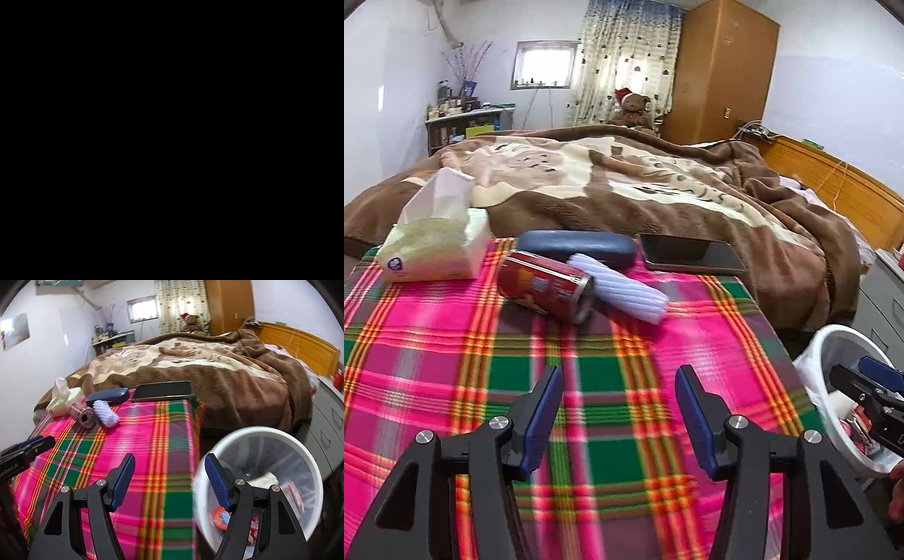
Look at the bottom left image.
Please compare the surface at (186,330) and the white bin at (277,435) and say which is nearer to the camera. white bin at (277,435)
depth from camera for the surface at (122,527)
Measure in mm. 121
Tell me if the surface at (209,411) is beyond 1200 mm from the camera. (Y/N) N
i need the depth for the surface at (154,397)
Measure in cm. 31.9
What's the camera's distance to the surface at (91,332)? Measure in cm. 170.3
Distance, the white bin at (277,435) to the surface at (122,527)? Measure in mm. 297
